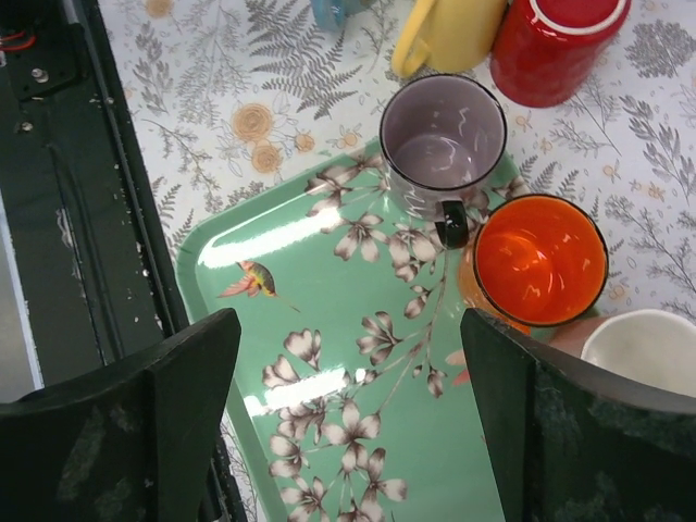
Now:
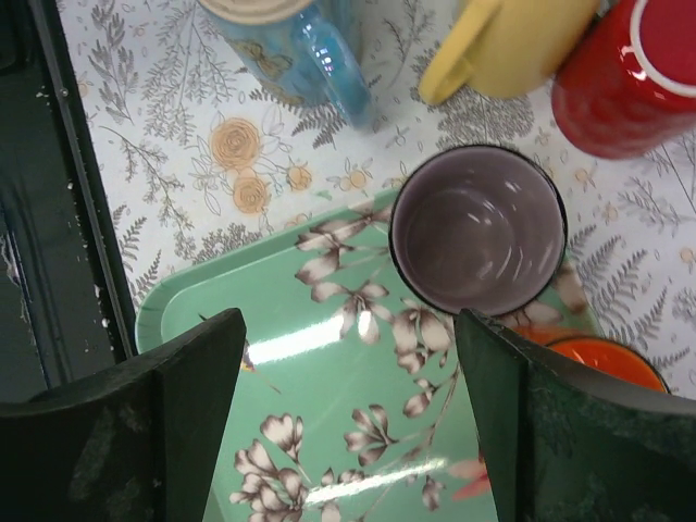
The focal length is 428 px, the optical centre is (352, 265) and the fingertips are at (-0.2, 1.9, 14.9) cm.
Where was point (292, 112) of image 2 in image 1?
[296, 95]
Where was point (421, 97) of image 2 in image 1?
[393, 76]
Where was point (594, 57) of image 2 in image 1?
[513, 27]
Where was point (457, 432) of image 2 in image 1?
[450, 326]
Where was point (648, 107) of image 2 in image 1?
[555, 49]
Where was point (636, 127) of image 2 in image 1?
[552, 68]
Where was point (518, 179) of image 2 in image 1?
[467, 101]
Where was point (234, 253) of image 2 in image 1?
[253, 199]
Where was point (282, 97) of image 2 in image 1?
[287, 85]
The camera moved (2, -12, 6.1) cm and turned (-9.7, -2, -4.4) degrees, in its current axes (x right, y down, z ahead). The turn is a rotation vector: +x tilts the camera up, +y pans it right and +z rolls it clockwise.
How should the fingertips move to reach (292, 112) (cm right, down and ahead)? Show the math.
Match in image 1: (296, 95)
Lens distortion: small
Without the rotation = (296, 95) rotated by (9.7, 2, 4.4) degrees = (324, 1)
Parallax in y = 1 - 112 = -111 px
Pixels from centre = 1 - 265 = -264 px
Depth = (focal length · move down - pixels from centre · move ahead) / parallax = (428 · (-12) - (-264) · 6.1) / (-111) = (-5136 - (-1610.4)) / (-111) = -3525.6 / (-111) = 31.8 cm
Right of the camera = (x - centre x) · depth / focal length = (292 - 352) · 31.8 / 428 = -4.5 cm
Down from the camera = (y - centre y) · depth / focal length = (112 - 265) · 31.8 / 428 = -11.4 cm
From the fingertips = (right, down, depth) - fingertips = (-4.5, -11.4, 31.8) - (-0.2, 1.9, 14.9) = (-4.3, -13.3, 16.9) cm
Between the fingers? no
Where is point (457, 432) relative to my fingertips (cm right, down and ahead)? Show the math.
Match in image 1: (450, 326)
Lens distortion: small
Without the rotation = (450, 326) rotated by (9.7, 2, 4.4) degrees = (462, 261)
Parallax in y = 261 - 432 = -171 px
Pixels from centre = 261 - 265 = -4 px
Depth = (focal length · move down - pixels from centre · move ahead) / parallax = (428 · (-12) - (-4) · 6.1) / (-171) = (-5136 - (-24.4)) / (-171) = -5111.6 / (-171) = 29.9 cm
Right of the camera = (x - centre x) · depth / focal length = (457 - 352) · 29.9 / 428 = 7.3 cm
Down from the camera = (y - centre y) · depth / focal length = (432 - 265) · 29.9 / 428 = 11.7 cm
From the fingertips = (right, down, depth) - fingertips = (7.3, 11.7, 29.9) - (-0.2, 1.9, 14.9) = (7.5, 9.8, 15.0) cm
Between the fingers? no
